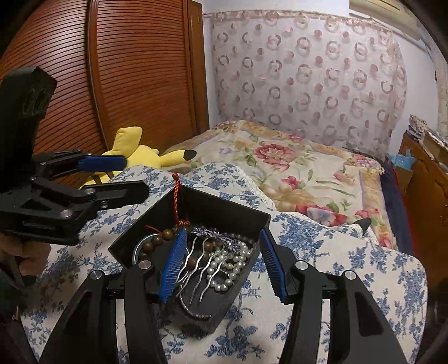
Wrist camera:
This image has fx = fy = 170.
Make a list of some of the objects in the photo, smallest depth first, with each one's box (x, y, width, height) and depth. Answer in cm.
silver wavy hairpin: [190, 225, 49, 28]; 19.0 cm
black box: [109, 186, 161, 146]; 21.8 cm
yellow plush toy: [84, 127, 112, 59]; 55.7 cm
floral blanket: [167, 120, 231, 130]; 73.4 cm

